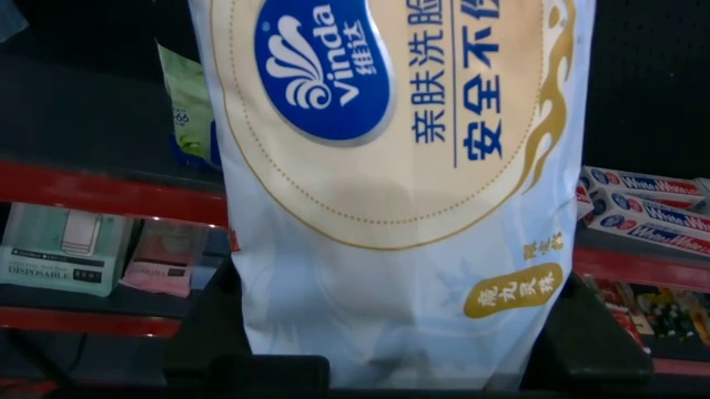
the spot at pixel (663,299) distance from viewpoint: 92.3 cm.
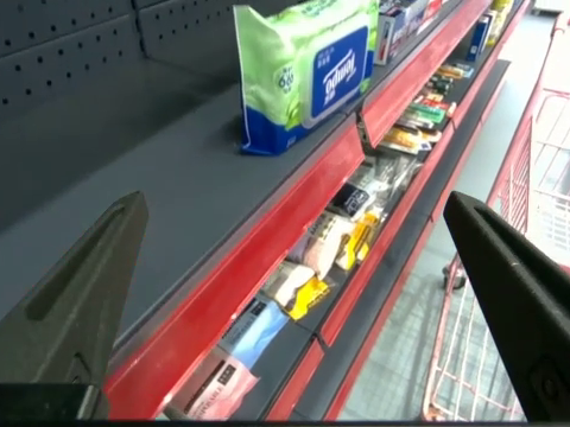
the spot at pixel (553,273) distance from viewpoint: 9.1 cm.
